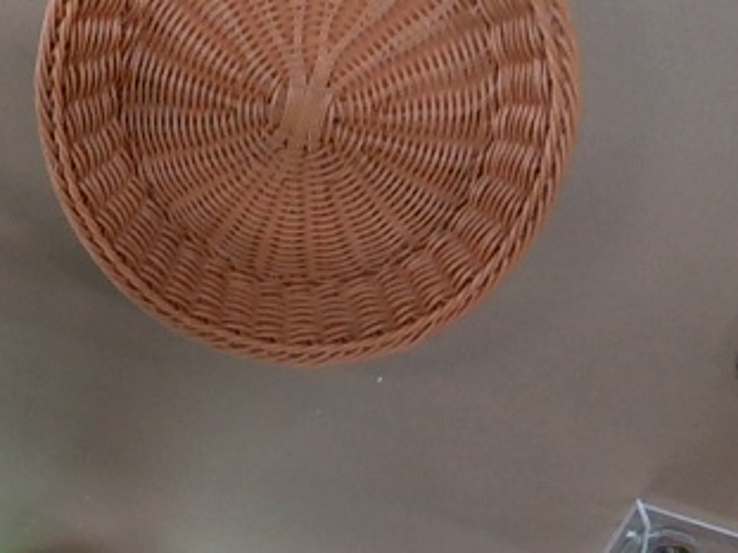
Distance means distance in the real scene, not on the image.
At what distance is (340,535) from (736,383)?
29.3 centimetres

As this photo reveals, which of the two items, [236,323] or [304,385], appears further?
[304,385]

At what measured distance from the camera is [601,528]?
67.3 cm

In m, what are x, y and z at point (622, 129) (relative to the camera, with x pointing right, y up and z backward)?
(0.145, 0.083, -0.569)

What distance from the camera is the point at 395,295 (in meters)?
0.576

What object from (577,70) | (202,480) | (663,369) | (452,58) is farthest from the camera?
(202,480)

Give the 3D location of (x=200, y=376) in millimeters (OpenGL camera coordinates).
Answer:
(-118, -70, -635)

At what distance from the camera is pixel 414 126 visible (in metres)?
0.556

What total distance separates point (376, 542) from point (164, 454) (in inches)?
6.80

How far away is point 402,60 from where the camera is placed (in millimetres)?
545

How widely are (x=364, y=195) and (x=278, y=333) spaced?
98 millimetres

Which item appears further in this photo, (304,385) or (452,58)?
(304,385)

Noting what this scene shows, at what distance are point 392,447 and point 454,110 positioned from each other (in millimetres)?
239

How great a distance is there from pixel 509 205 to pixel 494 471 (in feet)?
0.694

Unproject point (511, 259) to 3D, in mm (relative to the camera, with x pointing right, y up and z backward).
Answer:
(79, 8, -539)

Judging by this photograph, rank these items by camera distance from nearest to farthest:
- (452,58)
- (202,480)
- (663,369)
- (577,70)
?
(577,70) < (452,58) < (663,369) < (202,480)

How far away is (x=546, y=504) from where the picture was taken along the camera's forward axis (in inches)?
26.24

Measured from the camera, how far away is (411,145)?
22.09 inches

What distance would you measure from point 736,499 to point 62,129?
512 millimetres

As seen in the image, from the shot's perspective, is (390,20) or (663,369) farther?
(663,369)

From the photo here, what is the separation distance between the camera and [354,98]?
0.552 m

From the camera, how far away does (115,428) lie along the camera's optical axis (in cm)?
65.3

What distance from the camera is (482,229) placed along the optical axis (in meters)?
0.556
